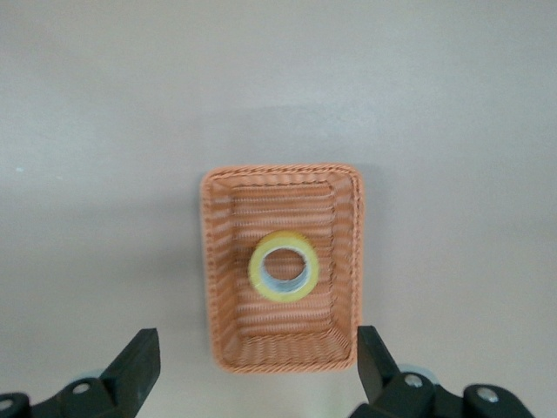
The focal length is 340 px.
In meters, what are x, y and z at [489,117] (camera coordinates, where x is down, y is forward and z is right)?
(-0.150, 0.542, 0.339)

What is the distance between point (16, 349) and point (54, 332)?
80mm

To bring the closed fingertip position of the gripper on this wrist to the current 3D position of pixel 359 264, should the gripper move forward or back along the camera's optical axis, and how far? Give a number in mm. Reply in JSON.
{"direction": "forward", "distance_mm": 364}

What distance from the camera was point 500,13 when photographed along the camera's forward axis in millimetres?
516

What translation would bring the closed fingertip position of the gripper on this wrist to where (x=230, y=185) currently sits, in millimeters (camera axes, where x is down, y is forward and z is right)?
(-100, 387, -72)

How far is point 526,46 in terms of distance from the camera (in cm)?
52.3

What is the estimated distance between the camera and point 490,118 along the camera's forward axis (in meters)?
0.54

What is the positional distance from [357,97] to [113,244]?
0.48 metres

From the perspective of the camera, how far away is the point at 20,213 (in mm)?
574

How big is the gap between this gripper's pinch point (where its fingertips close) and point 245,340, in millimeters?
483

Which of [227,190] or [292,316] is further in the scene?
[292,316]

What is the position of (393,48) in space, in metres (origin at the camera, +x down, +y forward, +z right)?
(-0.255, 0.526, 0.178)

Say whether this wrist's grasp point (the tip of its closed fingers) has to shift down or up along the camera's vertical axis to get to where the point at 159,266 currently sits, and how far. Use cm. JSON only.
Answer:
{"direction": "down", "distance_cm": 3.9}

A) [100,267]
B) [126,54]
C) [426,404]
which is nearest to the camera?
[426,404]

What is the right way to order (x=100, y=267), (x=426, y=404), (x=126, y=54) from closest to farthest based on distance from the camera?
(x=426, y=404), (x=126, y=54), (x=100, y=267)

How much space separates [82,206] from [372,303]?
0.53 meters

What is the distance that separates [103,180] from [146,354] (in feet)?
1.66

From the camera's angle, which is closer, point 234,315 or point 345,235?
point 345,235

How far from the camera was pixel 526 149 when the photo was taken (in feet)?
1.80

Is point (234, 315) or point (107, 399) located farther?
point (234, 315)

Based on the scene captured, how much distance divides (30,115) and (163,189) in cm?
24.5

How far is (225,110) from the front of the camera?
54.4 centimetres

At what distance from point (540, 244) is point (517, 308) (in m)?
0.12

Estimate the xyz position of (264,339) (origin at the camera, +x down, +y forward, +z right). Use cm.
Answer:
(23.4, 61.1, -3.0)

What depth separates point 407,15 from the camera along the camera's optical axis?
51.8 cm

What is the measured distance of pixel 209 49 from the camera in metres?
0.53

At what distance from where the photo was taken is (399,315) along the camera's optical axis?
0.60 m
